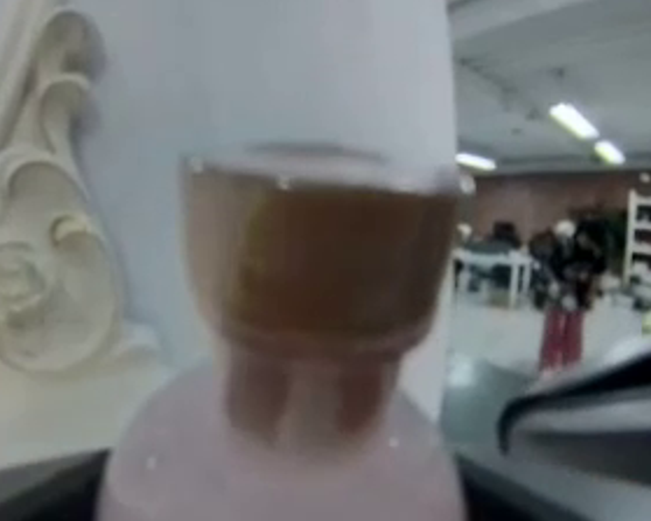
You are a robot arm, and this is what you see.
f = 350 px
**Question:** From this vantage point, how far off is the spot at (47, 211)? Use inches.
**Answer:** 8.8 inches.

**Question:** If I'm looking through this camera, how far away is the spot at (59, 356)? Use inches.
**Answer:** 9.2 inches.

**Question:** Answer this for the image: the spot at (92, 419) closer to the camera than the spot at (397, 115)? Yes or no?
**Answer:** Yes.

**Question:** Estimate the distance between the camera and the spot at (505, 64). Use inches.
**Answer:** 122.3 inches.

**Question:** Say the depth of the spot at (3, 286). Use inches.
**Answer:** 7.6 inches.

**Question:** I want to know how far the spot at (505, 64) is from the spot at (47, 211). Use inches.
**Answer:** 156.4 inches.

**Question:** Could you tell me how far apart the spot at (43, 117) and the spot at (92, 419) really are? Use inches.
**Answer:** 9.7 inches.

